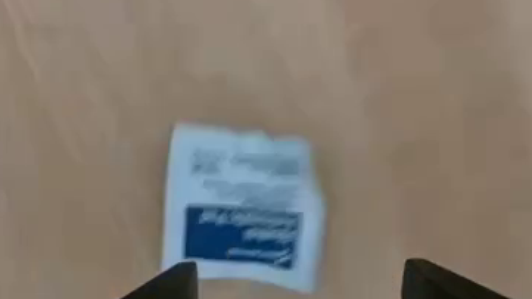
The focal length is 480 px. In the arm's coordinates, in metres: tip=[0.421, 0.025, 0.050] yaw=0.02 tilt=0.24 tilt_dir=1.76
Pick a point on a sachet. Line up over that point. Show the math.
Sachet: pixel (240, 209)
Spot straight below the gripper: (290, 238)
Offset right in the image ≈ -0.016 m
Offset up in the image ≈ 0.009 m
Image right, in the arm's axes = (cos(yaw), sin(yaw)) = (cos(0.02), sin(0.02)) = (1.000, 0.020)
Image up, in the arm's axes = (-sin(yaw), cos(yaw)) = (-0.020, 1.000)
Move = offset right × image right + offset up × image up = -0.016 × (1.000, 0.020) + 0.009 × (-0.020, 1.000) = (-0.016, 0.009) m
Goal = tip + move = (0.421, 0.025) + (-0.016, 0.009) = (0.405, 0.034) m
Distance to move = √((-0.016)² + 0.009²) = 0.018 m
Lined up before the move (within 0.02 m)? 0.018 < 0.02, so yes
